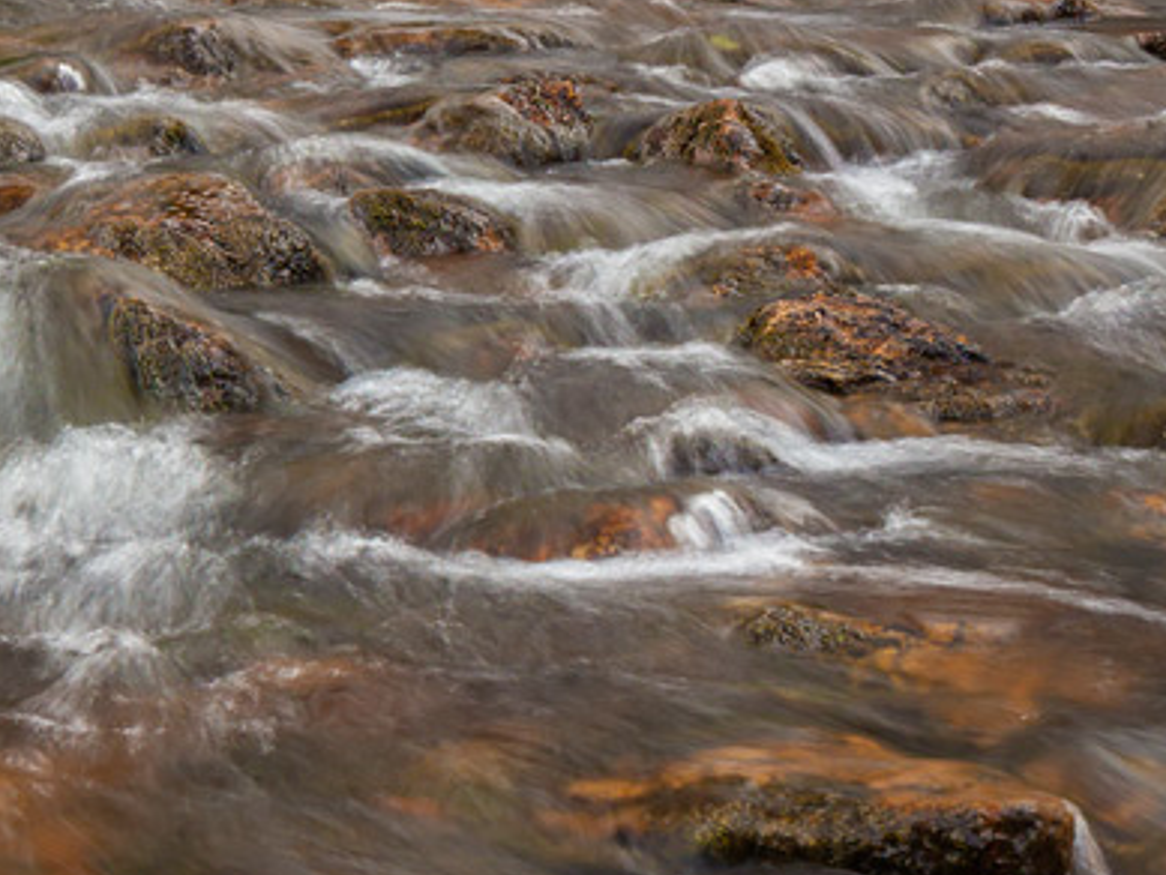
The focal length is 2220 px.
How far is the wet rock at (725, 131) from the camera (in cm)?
452.7
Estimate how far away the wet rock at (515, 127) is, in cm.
460.5
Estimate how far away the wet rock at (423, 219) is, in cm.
407.8
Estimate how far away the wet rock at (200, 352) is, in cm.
340.8
